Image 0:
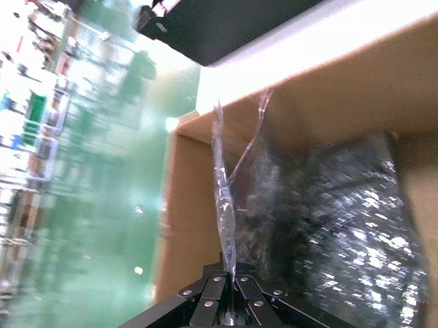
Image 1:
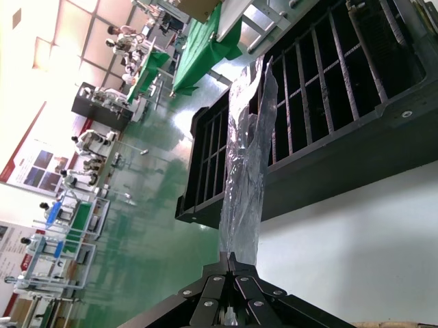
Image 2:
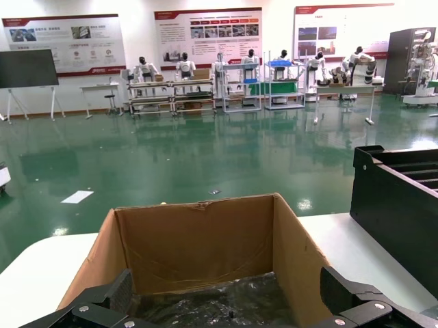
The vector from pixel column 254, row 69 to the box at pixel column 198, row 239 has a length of 227.9 in.
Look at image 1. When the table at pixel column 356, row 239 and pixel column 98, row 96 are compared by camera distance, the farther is pixel column 98, row 96.
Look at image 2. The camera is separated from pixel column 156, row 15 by 228.0 in.
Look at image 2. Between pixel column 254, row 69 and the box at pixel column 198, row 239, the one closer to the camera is the box at pixel column 198, row 239.
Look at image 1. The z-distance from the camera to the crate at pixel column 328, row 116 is 16.1 in.
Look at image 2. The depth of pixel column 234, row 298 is 15.1 in.
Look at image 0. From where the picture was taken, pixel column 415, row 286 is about 8.1 in away.
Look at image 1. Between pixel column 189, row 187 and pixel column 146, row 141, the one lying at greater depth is pixel column 146, row 141.
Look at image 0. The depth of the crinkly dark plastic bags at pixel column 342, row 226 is 10.2 in.
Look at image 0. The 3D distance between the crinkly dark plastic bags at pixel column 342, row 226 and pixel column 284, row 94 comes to 5.7 in.
